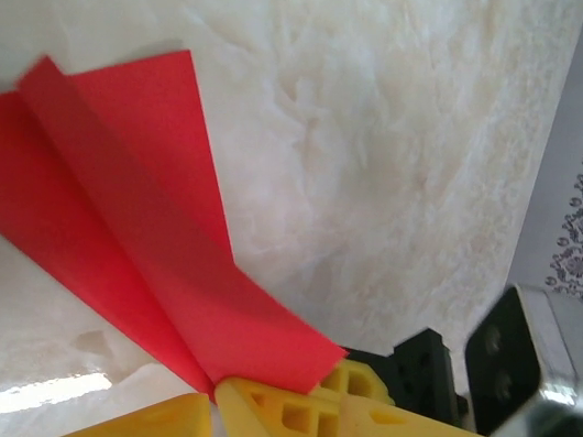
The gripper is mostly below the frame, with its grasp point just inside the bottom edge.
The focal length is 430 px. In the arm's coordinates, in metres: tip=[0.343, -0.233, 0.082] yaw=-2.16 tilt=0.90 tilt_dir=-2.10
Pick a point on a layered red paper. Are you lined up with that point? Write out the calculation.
Layered red paper: at (87, 166)
Spot straight below the gripper: (109, 317)
Error right in the image: about -0.002 m
Error up in the image: about 0.047 m
Image right, in the arm's axes = (cos(yaw), sin(yaw)) = (cos(-2.16), sin(-2.16)) = (-0.556, -0.831)
Image up, in the arm's axes = (-sin(yaw), cos(yaw)) = (0.831, -0.556)
Move = error right * image right + error up * image up = -0.002 * (-0.556, -0.831) + 0.047 * (0.831, -0.556) = (0.040, -0.024) m
Goal = tip + move = (0.343, -0.233) + (0.040, -0.024) = (0.383, -0.257) m
Distance to move = sqrt(0.040^2 + (-0.024)^2) = 0.047 m
Lined up (within 0.02 m)? 0.047 >= 0.02, so no
